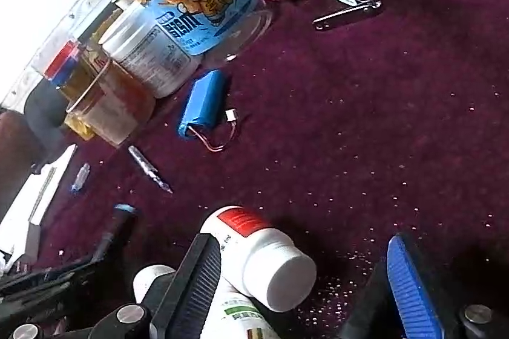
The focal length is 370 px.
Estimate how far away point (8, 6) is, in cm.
131.2
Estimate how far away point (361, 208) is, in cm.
17.5
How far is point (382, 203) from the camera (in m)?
0.169
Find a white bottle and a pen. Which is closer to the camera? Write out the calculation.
White bottle: at (265, 267), depth ≈ 14.7 cm
Pen: at (144, 163), depth ≈ 33.7 cm
Comparison: 14.7 < 33.7
Closer to the camera: white bottle
